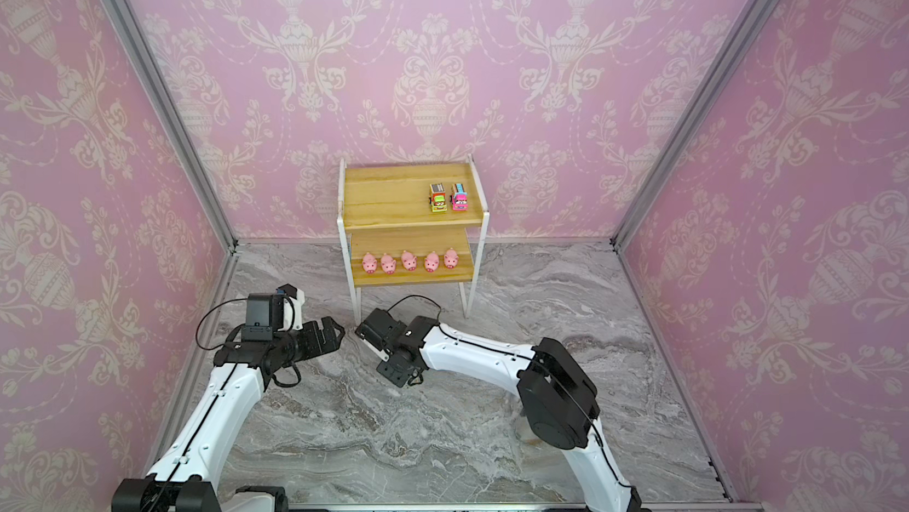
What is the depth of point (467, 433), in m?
0.875
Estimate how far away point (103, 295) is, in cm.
76.3
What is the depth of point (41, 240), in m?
0.633
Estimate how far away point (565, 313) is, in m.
1.074
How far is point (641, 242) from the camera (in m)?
1.181
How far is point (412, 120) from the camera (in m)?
0.975
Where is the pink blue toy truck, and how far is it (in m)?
(459, 199), 0.811 m
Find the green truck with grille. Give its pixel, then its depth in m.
(437, 198), 0.810 m
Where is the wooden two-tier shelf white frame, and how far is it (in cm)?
(408, 222), 81.2 cm
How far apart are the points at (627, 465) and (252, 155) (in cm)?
112.1
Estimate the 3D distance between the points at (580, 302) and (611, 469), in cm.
55.9
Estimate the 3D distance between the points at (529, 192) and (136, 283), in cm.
98.6
